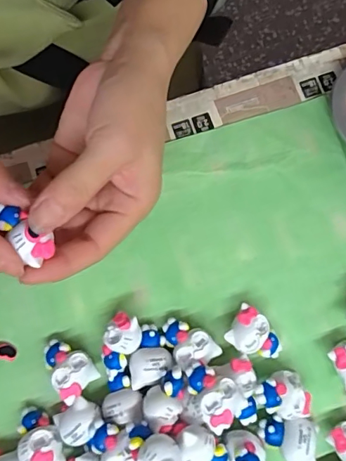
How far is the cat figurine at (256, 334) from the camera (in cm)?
28.4
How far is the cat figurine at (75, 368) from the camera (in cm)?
27.5
